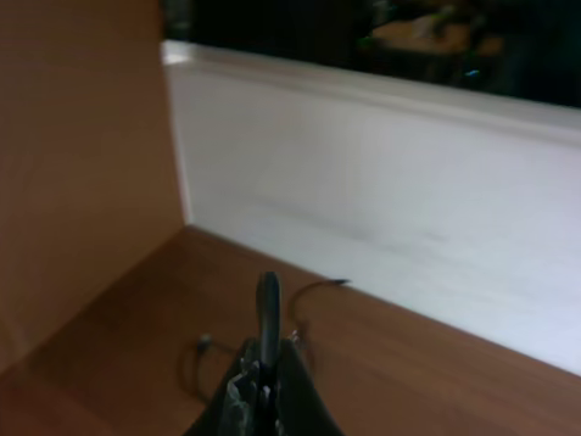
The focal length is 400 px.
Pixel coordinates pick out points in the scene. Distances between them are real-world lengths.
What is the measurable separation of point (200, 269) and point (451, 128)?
52.3 cm

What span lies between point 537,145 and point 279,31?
0.624m

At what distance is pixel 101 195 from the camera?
65.7cm

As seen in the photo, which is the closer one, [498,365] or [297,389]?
[297,389]

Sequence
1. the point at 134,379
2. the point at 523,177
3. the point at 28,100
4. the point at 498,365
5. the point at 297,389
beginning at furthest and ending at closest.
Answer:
the point at 498,365 → the point at 134,379 → the point at 523,177 → the point at 28,100 → the point at 297,389

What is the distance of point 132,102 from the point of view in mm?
656

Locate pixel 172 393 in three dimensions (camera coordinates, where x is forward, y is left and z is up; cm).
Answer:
(57.9, 17.6, -26.2)

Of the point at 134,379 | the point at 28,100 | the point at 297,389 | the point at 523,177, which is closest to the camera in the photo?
the point at 297,389

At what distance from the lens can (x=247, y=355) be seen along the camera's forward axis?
0.268 ft

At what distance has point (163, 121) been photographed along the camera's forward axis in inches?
29.16

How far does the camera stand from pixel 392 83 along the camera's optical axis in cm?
56.8

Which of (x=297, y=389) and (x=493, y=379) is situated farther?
(x=493, y=379)

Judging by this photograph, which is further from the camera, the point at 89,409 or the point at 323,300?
the point at 323,300

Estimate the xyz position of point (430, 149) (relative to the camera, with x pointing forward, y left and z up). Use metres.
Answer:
(0.575, -0.201, 0.099)

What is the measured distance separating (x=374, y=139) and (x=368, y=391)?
1.254 feet

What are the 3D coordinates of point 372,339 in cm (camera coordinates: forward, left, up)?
(67.8, -13.8, -20.6)

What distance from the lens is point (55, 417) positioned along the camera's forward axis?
21.24 inches

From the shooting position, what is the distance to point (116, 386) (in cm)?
58.3

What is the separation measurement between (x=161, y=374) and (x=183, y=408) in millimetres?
70

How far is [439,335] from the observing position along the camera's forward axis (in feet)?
2.265

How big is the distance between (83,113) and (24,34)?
128 mm

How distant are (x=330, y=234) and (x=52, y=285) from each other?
48.0 cm

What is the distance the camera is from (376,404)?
1.913 ft
